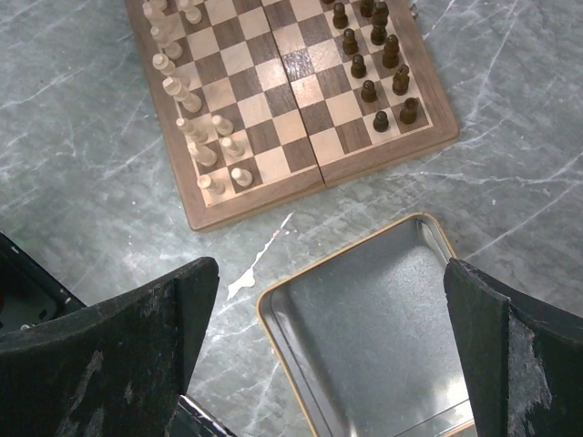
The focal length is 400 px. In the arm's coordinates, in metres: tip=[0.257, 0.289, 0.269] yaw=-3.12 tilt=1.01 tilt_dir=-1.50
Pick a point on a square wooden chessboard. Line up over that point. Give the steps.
Square wooden chessboard: at (264, 63)
Going straight down, the gripper lands at: (357, 269)
Offset right in the image: about -0.096 m
Offset up in the image: about 0.213 m
Image right, in the arm's axes = (cos(yaw), sin(yaw)) = (cos(-3.12), sin(-3.12)) = (-1.000, -0.022)
Image up, in the arm's axes = (-sin(yaw), cos(yaw)) = (0.022, -1.000)
Move = offset right * image right + offset up * image up = -0.096 * (-1.000, -0.022) + 0.213 * (0.022, -1.000) = (0.101, -0.211) m
New position = tip + move = (0.257, 0.289) + (0.101, -0.211) = (0.358, 0.078) m
Distance to move = sqrt(0.101^2 + (-0.211)^2) = 0.234 m
Lined up already (within 0.02 m)? 0.234 >= 0.02, so no
